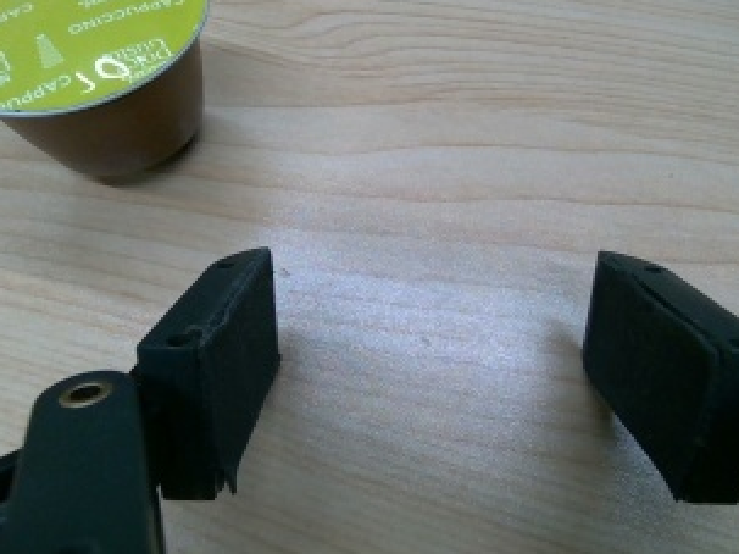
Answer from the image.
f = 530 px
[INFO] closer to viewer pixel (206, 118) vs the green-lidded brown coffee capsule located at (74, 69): The green-lidded brown coffee capsule located at (74, 69).
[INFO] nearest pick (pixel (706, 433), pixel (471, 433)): Pixel (706, 433).
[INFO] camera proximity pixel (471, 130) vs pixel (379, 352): Pixel (379, 352).
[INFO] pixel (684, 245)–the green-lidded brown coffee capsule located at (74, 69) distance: 0.129 m.
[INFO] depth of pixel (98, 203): 0.127 m.
